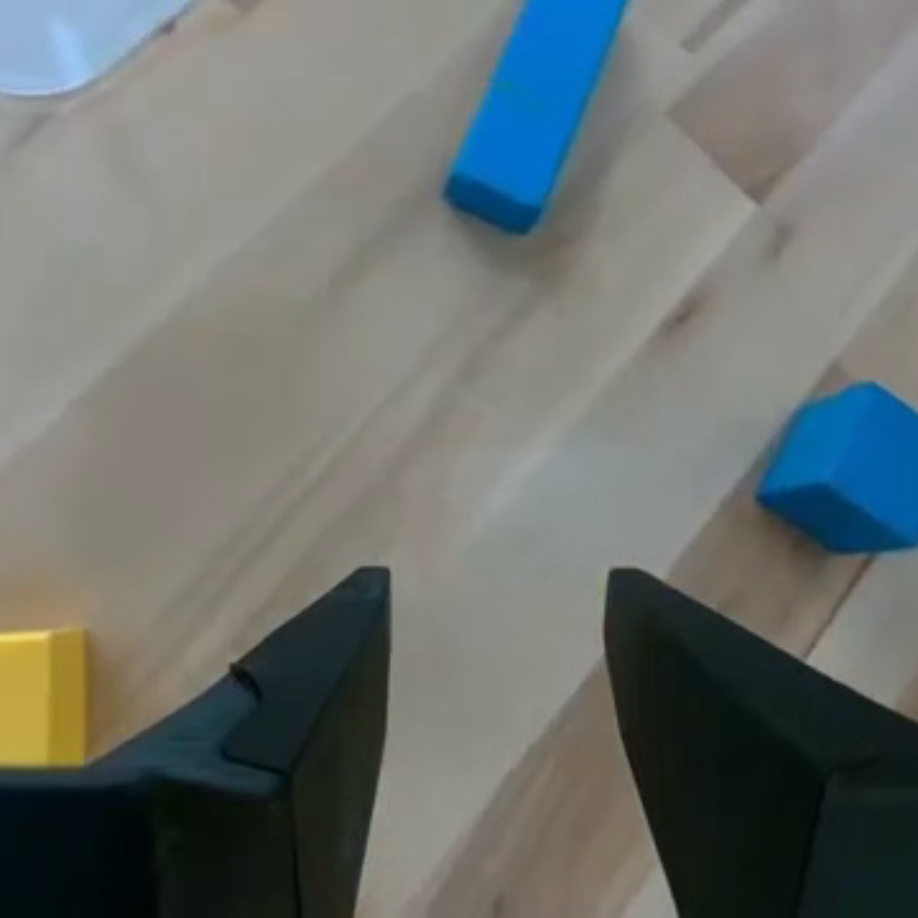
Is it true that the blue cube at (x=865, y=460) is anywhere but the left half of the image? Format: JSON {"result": "yes"}
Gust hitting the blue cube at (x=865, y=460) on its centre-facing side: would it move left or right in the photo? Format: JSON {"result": "right"}
